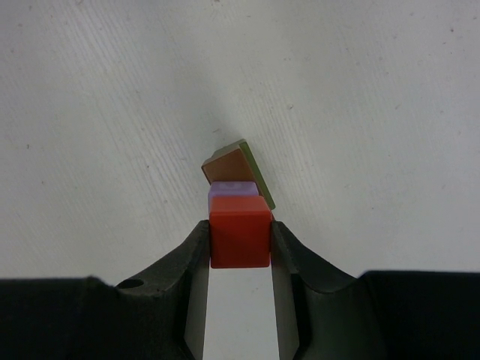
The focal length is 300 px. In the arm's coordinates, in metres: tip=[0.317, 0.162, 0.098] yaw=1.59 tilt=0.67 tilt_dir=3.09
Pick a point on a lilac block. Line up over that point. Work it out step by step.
Lilac block: at (232, 190)
Going straight down, the gripper lands at: (243, 220)
Error right in the image ~ -0.006 m
Error up in the image ~ 0.009 m
Image right, in the arm's axes = (cos(yaw), sin(yaw)) = (cos(1.59), sin(1.59)) = (-0.019, 1.000)
Image up, in the arm's axes = (-sin(yaw), cos(yaw)) = (-1.000, -0.019)
Move = error right * image right + error up * image up = -0.006 * (-0.019, 1.000) + 0.009 * (-1.000, -0.019) = (-0.009, -0.006) m
Goal = tip + move = (0.317, 0.162) + (-0.009, -0.006) = (0.308, 0.156) m
Length of the move = sqrt((-0.009)**2 + (-0.006)**2) = 0.011 m
Lined up before moving (within 0.02 m)? 0.011 < 0.02, so yes
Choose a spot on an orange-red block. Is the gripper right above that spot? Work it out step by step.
Orange-red block: at (240, 241)
Going straight down, the gripper lands at: (243, 220)
Error right in the image ~ -0.002 m
Error up in the image ~ -0.007 m
Image right, in the arm's axes = (cos(yaw), sin(yaw)) = (cos(1.59), sin(1.59)) = (-0.019, 1.000)
Image up, in the arm's axes = (-sin(yaw), cos(yaw)) = (-1.000, -0.019)
Move = error right * image right + error up * image up = -0.002 * (-0.019, 1.000) + (-0.007) * (-1.000, -0.019) = (0.007, -0.002) m
Goal = tip + move = (0.317, 0.162) + (0.007, -0.002) = (0.324, 0.160) m
Length of the move = sqrt(0.007**2 + (-0.002)**2) = 0.007 m
Lined up (within 0.02 m)? 0.007 < 0.02, so yes
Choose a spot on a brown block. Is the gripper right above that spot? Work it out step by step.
Brown block: at (227, 164)
Going straight down, the gripper lands at: (243, 220)
Error right in the image ~ -0.009 m
Error up in the image ~ 0.020 m
Image right, in the arm's axes = (cos(yaw), sin(yaw)) = (cos(1.59), sin(1.59)) = (-0.019, 1.000)
Image up, in the arm's axes = (-sin(yaw), cos(yaw)) = (-1.000, -0.019)
Move = error right * image right + error up * image up = -0.009 * (-0.019, 1.000) + 0.020 * (-1.000, -0.019) = (-0.020, -0.009) m
Goal = tip + move = (0.317, 0.162) + (-0.020, -0.009) = (0.297, 0.153) m
Length of the move = sqrt((-0.020)**2 + (-0.009)**2) = 0.022 m
Lined up (within 0.02 m)? 0.022 >= 0.02, so no
